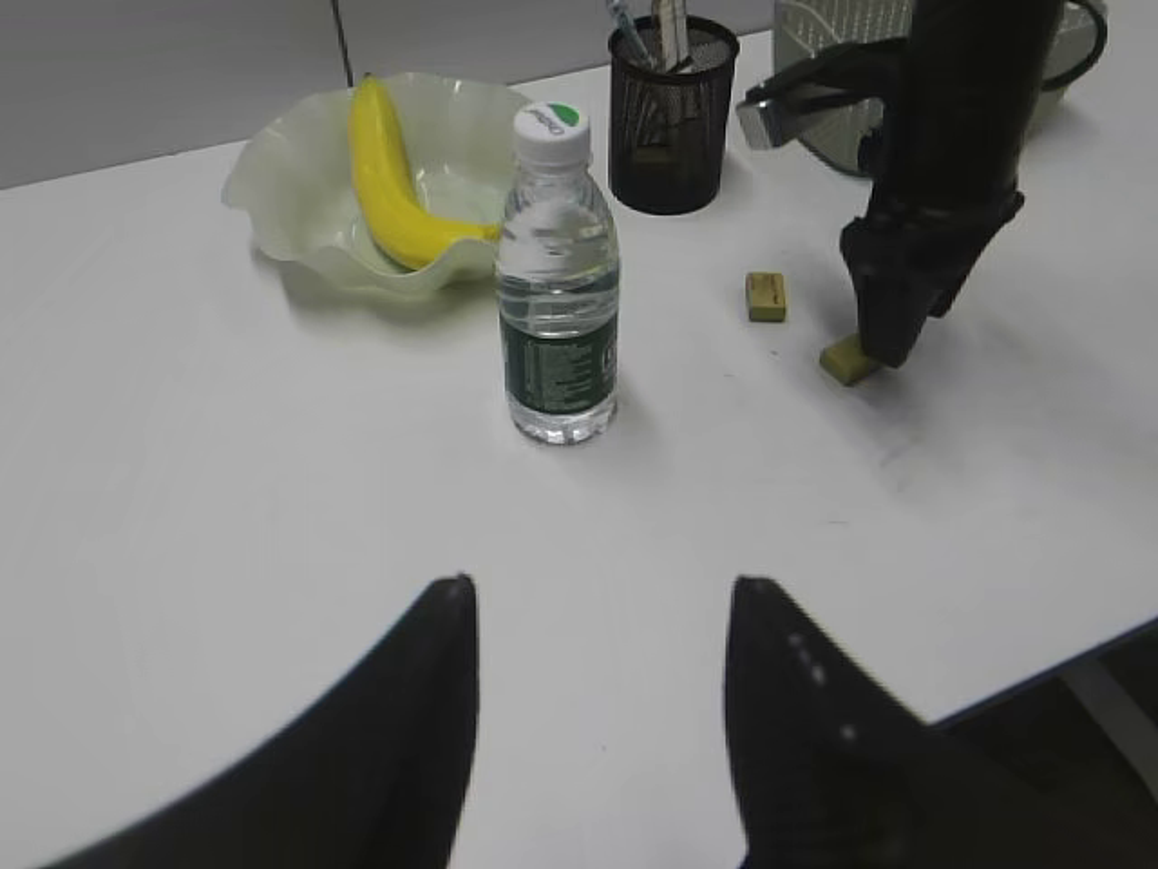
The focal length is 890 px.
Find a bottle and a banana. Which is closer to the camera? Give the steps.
Bottle: pixel (556, 245), depth ≈ 36.6 cm
Banana: pixel (411, 236), depth ≈ 53.0 cm
Compare the depths: 36.6 < 53.0
Answer: bottle
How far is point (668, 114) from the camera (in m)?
0.546
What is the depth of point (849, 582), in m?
0.402
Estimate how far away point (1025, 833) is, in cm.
6.5
